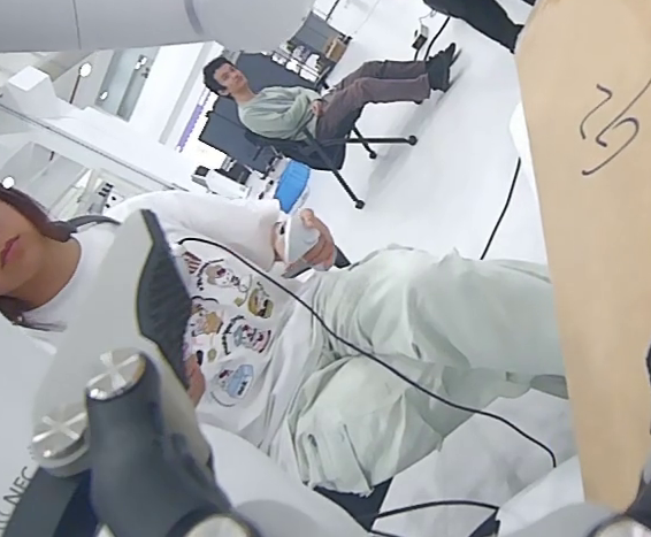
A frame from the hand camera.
depth of the surface at 286,399 about 916 mm
depth of the surface at 77,430 about 89 mm
What is the depth value of the surface at 345,462? about 870 mm
At what distance from the camera does the surface at 84,376 appear? about 95 mm
Which of the surface at 350,450 and the surface at 422,315 is at the front, depth-wise? the surface at 422,315
